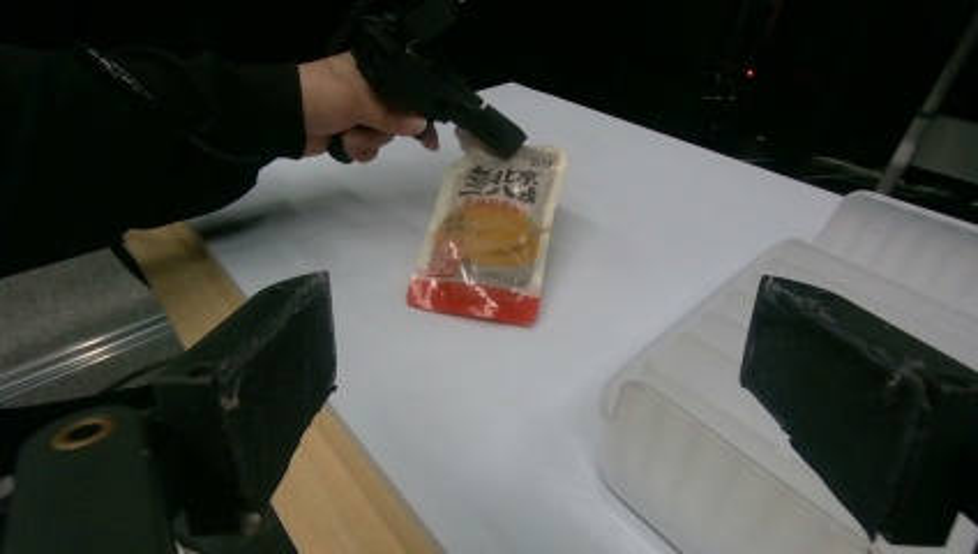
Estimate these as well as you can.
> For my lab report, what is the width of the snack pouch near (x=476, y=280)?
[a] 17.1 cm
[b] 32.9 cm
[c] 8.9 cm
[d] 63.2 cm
[c]
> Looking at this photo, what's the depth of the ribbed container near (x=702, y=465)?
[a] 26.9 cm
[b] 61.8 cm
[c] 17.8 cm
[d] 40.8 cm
[c]
